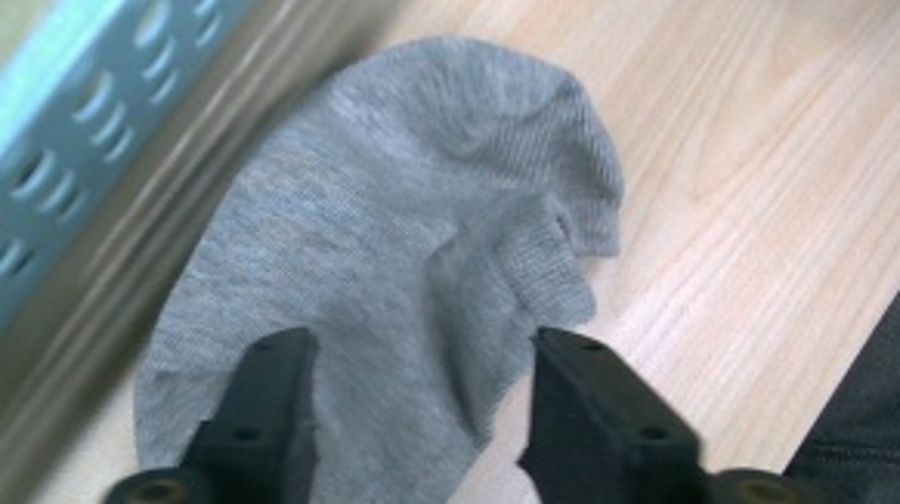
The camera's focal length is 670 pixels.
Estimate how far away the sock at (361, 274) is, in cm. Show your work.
Actual size ~ 6.9 cm
Endpoints: (236, 178), (508, 387)
Size in the image = sqrt((508 - 236)**2 + (387 - 178)**2) = 343 px
Distance = focal length * actual size / size in the image = 670 * 6.9 / 343 = 13.5 cm
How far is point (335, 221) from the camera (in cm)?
14.2
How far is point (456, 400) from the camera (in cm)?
15.2
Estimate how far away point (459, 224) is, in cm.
15.1
